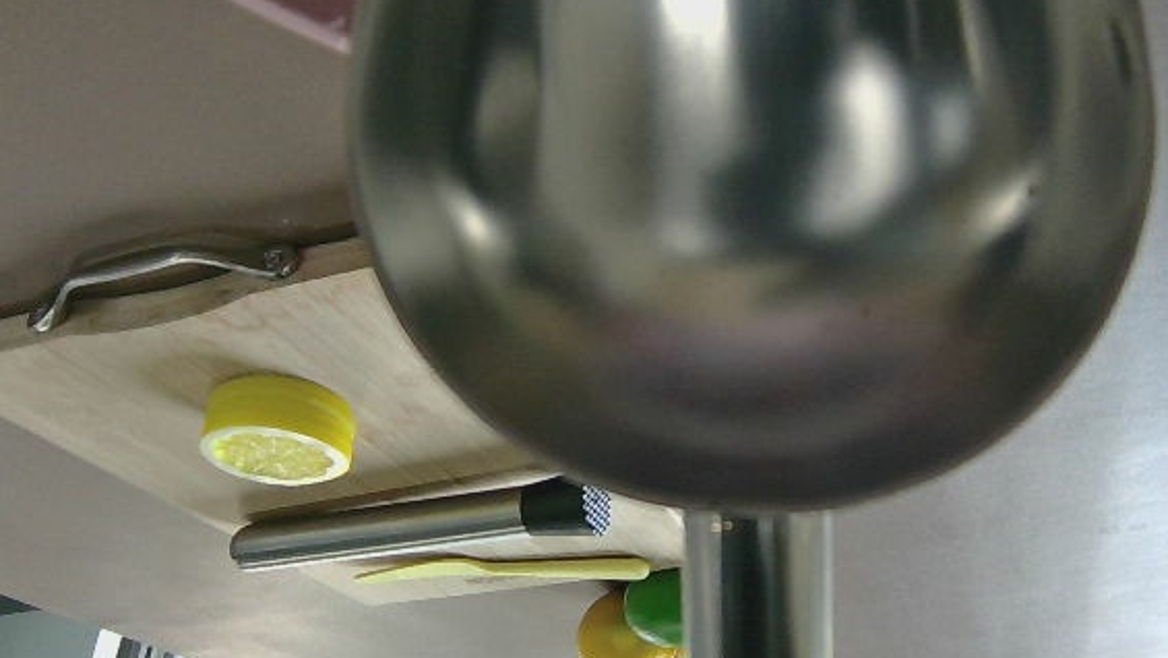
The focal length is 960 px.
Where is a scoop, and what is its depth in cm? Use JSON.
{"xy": [755, 100], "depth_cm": 8.4}
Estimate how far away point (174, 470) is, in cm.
45.3
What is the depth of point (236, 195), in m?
0.318
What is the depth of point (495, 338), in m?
0.102
